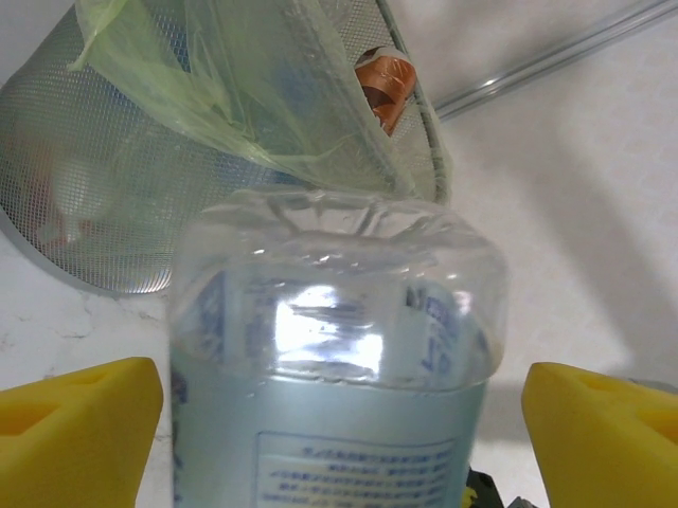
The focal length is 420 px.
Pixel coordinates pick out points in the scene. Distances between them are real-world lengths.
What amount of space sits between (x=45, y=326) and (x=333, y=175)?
26.0 cm

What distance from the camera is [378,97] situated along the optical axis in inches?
13.21

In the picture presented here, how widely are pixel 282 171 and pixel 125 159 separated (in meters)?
0.098

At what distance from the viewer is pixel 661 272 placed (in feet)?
2.057

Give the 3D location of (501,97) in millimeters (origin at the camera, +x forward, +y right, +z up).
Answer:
(807, 321, 303)

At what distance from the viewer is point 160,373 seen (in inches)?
15.03

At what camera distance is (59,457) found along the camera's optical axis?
6.4 cm

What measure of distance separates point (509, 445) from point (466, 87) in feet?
2.172

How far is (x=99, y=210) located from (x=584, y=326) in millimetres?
695

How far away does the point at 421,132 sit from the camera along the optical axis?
0.375m

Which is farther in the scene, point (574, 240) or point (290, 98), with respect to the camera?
point (574, 240)

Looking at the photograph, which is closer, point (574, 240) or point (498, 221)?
point (574, 240)

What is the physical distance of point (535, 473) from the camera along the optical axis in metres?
0.658

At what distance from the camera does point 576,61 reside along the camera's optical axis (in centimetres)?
75.0

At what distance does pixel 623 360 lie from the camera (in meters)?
0.628

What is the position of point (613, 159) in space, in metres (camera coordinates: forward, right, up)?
(0.689, 0.464, 0.156)

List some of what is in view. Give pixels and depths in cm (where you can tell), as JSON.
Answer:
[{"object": "clear plastic bottle", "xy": [339, 349]}, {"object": "orange-labelled bottle", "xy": [384, 85], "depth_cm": 33.6}]

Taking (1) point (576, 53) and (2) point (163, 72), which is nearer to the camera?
(2) point (163, 72)
